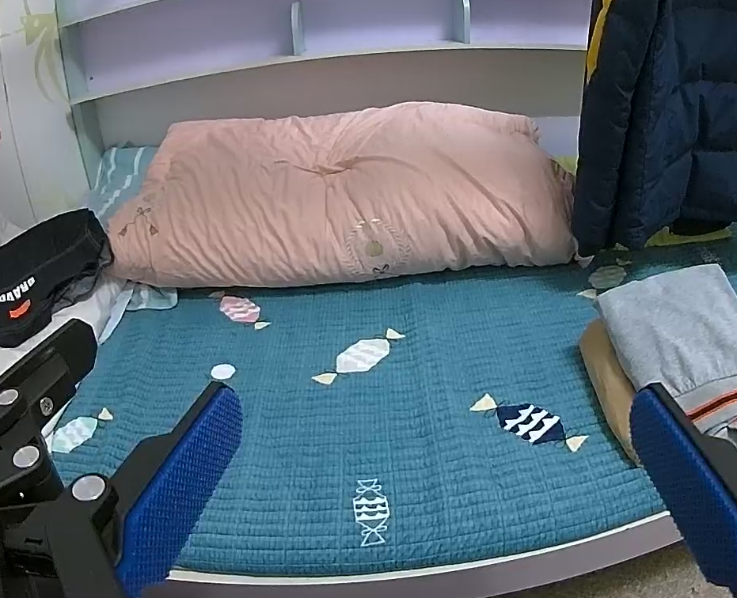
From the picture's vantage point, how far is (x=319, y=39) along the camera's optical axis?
4.029ft

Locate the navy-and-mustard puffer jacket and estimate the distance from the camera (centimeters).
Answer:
[709,51], 57.3 centimeters

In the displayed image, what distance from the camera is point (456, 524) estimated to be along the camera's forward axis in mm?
528

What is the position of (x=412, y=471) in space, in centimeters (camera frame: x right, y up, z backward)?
(5.2, -22.3, -60.1)

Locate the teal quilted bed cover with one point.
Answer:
[432,448]

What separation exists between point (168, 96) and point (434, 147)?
35.71 inches

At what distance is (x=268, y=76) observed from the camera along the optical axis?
1.279 metres

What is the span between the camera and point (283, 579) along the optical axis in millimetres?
511

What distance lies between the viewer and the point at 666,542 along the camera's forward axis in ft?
1.751

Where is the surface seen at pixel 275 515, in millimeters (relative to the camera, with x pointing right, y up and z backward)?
(-121, -270, -562)

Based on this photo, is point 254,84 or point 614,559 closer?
point 614,559

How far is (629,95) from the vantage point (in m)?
0.593

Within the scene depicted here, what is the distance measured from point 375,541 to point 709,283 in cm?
58.0

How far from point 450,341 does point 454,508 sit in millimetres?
321

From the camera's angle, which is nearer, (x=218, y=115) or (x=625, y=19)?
(x=625, y=19)

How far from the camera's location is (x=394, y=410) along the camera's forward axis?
0.697m

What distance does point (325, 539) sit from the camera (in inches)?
20.92

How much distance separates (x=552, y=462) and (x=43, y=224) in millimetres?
1117

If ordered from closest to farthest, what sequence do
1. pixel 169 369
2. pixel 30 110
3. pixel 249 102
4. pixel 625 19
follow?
pixel 625 19 < pixel 169 369 < pixel 30 110 < pixel 249 102
